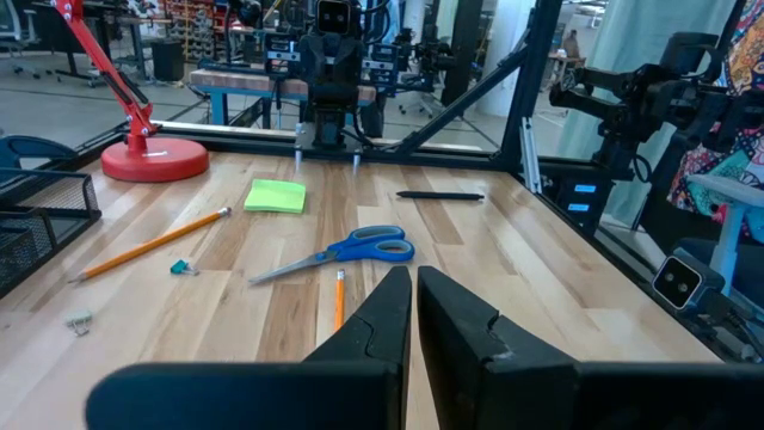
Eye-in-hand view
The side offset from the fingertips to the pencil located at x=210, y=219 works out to twenty-two centimetres left.
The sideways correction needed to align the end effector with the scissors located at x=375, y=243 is two centimetres left.
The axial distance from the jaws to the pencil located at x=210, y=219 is thirty-four centimetres.
